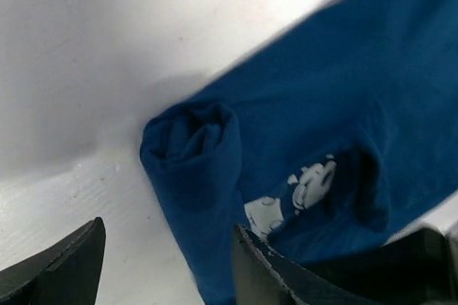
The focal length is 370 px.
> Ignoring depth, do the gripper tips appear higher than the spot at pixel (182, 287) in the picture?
Yes.
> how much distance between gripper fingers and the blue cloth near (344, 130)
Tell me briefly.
The separation between the fingertips and the blue cloth near (344, 130) measures 0.148m.
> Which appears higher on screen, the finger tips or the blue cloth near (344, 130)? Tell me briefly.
The blue cloth near (344, 130) is higher in the image.
